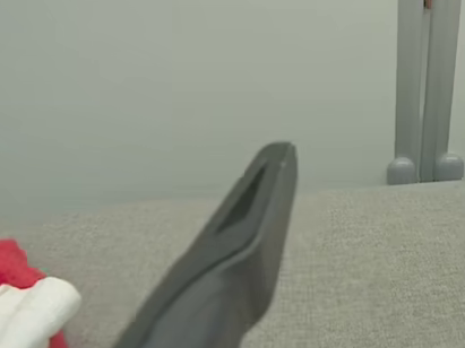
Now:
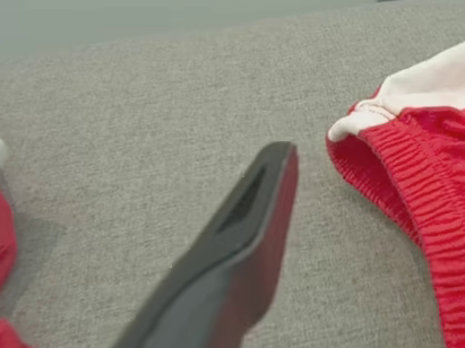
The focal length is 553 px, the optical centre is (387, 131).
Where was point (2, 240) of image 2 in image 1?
out of view
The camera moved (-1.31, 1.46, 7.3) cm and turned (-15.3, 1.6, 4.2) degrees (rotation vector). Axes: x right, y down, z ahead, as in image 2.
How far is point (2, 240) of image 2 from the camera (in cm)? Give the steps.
In image 1: out of view, so can't triangulate
Depth ~ 19.9 cm
